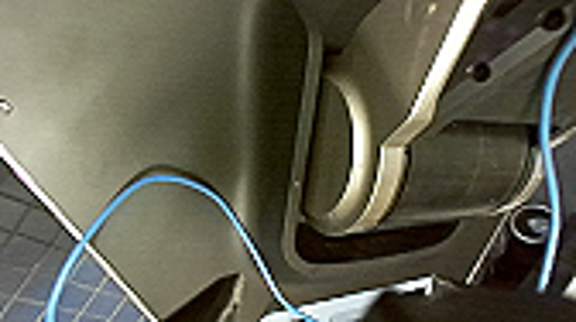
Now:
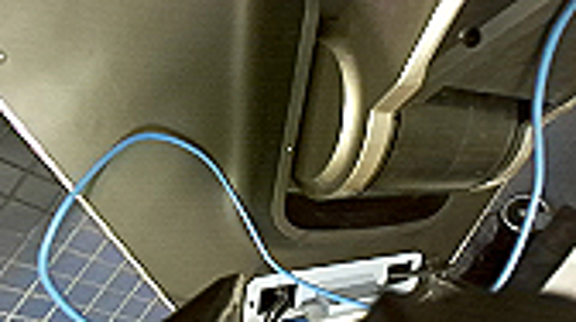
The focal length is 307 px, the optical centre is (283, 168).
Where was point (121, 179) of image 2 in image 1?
[128, 223]
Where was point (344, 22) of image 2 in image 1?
[348, 57]
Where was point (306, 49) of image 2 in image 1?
[312, 82]
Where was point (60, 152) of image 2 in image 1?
[66, 201]
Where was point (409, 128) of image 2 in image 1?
[421, 161]
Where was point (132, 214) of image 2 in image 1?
[139, 257]
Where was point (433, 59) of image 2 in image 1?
[443, 93]
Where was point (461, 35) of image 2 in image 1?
[469, 70]
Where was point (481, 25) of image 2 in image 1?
[491, 60]
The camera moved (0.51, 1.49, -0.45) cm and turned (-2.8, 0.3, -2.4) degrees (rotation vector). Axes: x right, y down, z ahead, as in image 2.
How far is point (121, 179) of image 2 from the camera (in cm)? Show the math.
Match in image 1: (128, 223)
Lens distortion: small
With the camera's turn undone = (128, 223) rotated by (2.8, -0.3, 2.4) degrees = (125, 201)
Parallax in y = 201 - 179 = 22 px
Pixels from centre = 201 - 168 = 33 px
Depth = (focal length * move down - pixels from centre * move ahead) / parallax = (307 * 1.49 - 33 * (-0.45)) / 22 = (457.43 - (-14.85)) / 22 = 472.28 / 22 = 21.5 cm
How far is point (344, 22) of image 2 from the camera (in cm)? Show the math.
Match in image 1: (348, 57)
Lens distortion: small
With the camera's turn undone = (348, 57) rotated by (2.8, -0.3, 2.4) degrees = (353, 43)
Parallax in y = 43 - 22 = 21 px
Pixels from centre = 43 - 168 = -125 px
Depth = (focal length * move down - pixels from centre * move ahead) / parallax = (307 * 1.49 - (-125) * (-0.45)) / 21 = (457.43 - 56.25) / 21 = 401.18 / 21 = 19.1 cm
